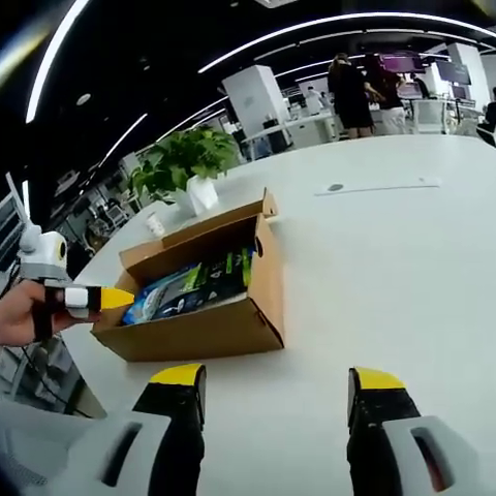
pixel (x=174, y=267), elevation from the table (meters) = 0.054
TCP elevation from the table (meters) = 0.085
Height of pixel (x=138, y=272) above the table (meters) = 0.071
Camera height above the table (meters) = 0.205
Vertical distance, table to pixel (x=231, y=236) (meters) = 0.072
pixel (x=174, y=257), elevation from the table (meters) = 0.071
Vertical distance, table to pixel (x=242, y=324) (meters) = 0.058
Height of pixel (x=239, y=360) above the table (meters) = 0.000
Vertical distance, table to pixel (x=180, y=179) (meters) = 0.152
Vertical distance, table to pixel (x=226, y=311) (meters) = 0.079
